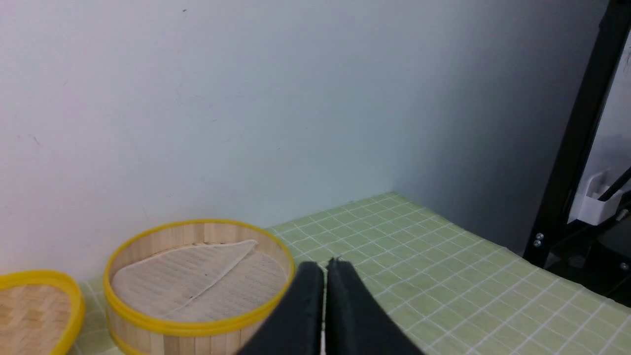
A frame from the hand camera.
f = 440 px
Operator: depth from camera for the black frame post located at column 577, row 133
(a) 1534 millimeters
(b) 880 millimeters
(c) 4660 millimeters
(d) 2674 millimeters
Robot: (b)
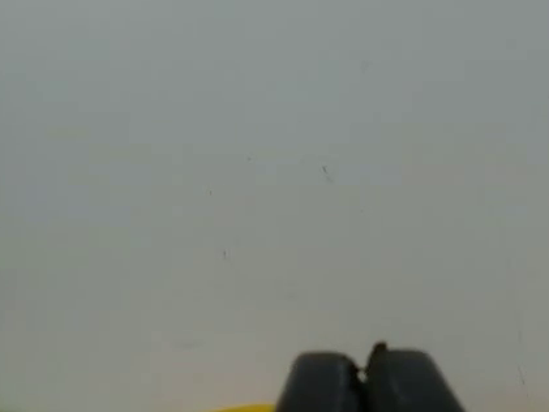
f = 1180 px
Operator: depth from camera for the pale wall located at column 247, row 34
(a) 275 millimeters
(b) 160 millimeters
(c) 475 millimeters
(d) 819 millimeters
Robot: (d)
